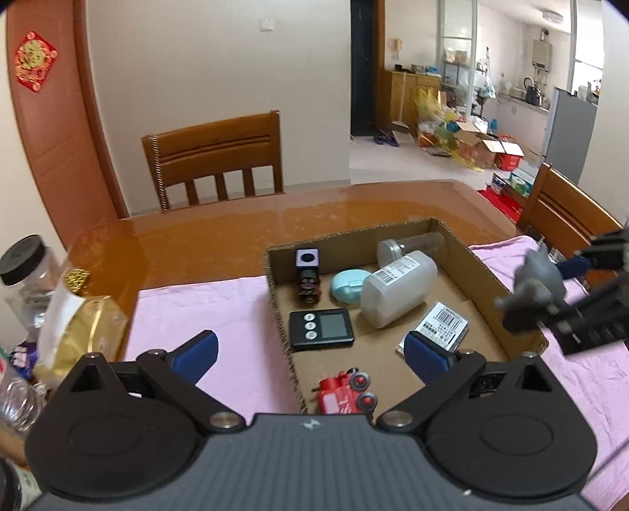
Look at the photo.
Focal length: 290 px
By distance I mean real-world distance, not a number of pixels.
Can you measure the point at 440,148 to the point at 140,448? -> 3.7 m
What's the depth of the point at 149,186 in this frame? -> 1.9 m
How far off is the point at 441,74 from the point at 149,186? -> 4.0 m
What depth does the camera see the point at 440,148 at? -> 3.1 m
What's farther from the viewpoint: the point at 206,267 or the point at 140,448? -> the point at 206,267
